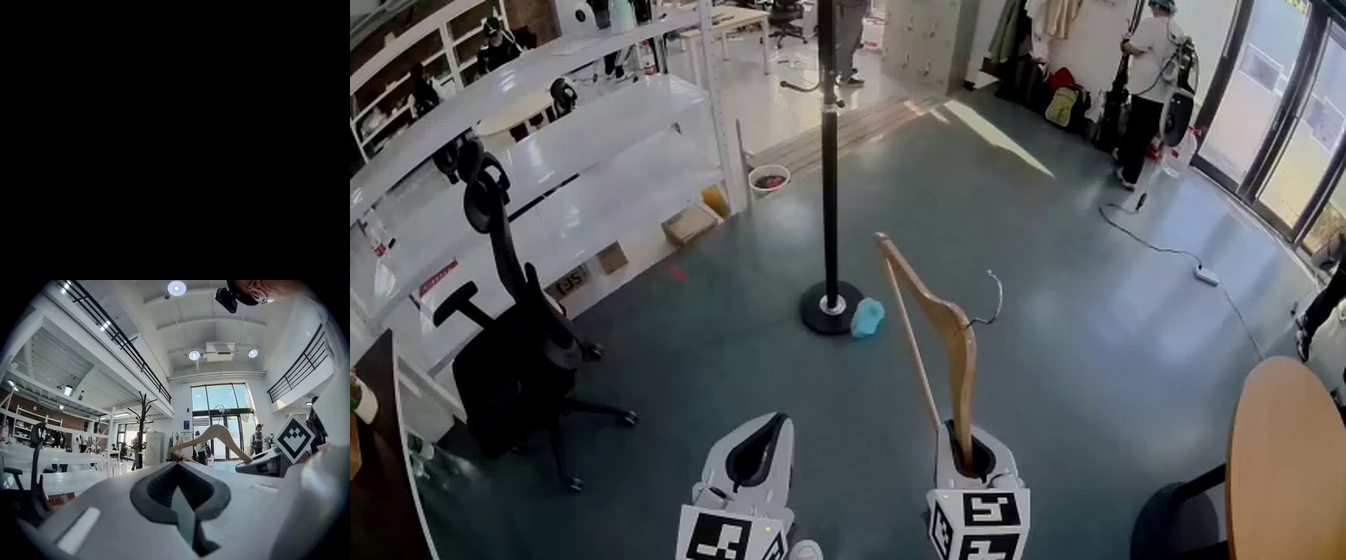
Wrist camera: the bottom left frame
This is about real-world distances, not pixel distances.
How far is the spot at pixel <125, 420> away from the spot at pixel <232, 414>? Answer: Between the spot at pixel <125, 420> and the spot at pixel <232, 414>, the distance is 6.44 meters.
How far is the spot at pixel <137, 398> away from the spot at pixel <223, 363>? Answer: Between the spot at pixel <137, 398> and the spot at pixel <223, 363>, the distance is 5.06 meters.
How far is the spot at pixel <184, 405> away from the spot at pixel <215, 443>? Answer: Between the spot at pixel <184, 405> and the spot at pixel <215, 443>, the distance is 2.49 meters.
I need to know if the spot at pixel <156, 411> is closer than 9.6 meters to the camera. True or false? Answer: true
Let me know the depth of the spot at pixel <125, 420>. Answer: The spot at pixel <125, 420> has a depth from the camera of 4.98 meters.
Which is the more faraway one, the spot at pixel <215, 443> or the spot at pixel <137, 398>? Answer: Looking at the spot at pixel <215, 443> and the spot at pixel <137, 398>, the one further back is the spot at pixel <215, 443>.
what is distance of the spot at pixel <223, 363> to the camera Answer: The range from the camera to the spot at pixel <223, 363> is 3.86 meters.
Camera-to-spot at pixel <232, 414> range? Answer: The estimated depth of the spot at pixel <232, 414> from the camera is 3.77 meters.
